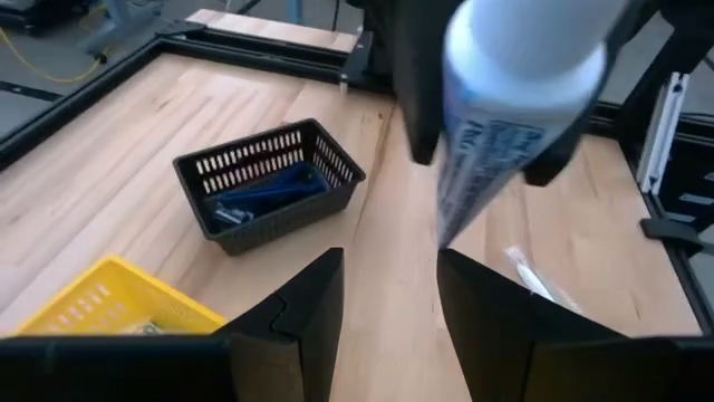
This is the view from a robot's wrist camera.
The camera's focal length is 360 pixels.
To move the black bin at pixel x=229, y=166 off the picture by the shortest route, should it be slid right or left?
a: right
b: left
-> b
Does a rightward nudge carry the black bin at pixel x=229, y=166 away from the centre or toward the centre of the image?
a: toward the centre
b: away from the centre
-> a
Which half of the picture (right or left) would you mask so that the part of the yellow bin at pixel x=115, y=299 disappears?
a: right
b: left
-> b
